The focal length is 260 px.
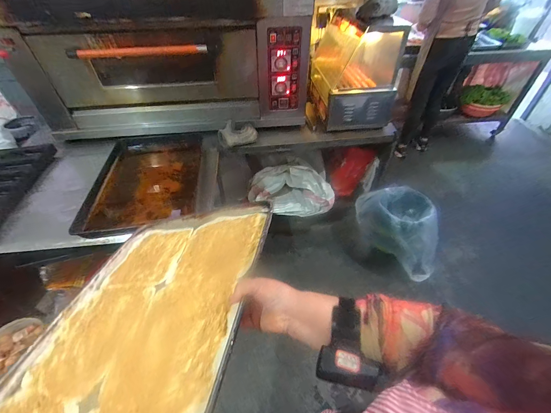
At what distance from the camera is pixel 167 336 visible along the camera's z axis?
38.8 centimetres

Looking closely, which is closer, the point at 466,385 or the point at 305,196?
the point at 466,385

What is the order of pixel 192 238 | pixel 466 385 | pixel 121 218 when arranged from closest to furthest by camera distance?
pixel 466 385, pixel 192 238, pixel 121 218

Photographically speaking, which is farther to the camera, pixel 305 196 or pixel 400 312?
pixel 305 196

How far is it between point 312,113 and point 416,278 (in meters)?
1.126

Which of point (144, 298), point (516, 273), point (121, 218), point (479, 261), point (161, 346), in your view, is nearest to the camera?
point (161, 346)

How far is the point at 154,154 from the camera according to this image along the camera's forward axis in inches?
49.87

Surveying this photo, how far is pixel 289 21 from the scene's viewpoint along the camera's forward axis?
3.554 ft

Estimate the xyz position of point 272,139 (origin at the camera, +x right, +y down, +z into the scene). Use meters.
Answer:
(-0.021, -0.429, 1.667)

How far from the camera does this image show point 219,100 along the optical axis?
1.387m

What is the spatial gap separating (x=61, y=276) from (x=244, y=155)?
132.1 cm

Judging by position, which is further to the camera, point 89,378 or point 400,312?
point 89,378

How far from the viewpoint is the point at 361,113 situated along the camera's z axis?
143.3 centimetres

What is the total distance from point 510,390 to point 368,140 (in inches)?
58.27

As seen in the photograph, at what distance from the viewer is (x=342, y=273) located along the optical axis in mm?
1664

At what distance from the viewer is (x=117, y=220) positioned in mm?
943

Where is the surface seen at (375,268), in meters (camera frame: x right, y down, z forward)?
(0.623, 0.383, 1.623)

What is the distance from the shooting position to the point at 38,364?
438 mm

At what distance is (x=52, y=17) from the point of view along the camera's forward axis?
3.380 ft

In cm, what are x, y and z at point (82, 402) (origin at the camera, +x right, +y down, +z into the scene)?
(-26.0, 26.4, 35.3)

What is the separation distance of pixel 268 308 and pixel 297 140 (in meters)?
1.327

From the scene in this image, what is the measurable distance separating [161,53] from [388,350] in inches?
55.44

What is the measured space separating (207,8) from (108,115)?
730 millimetres
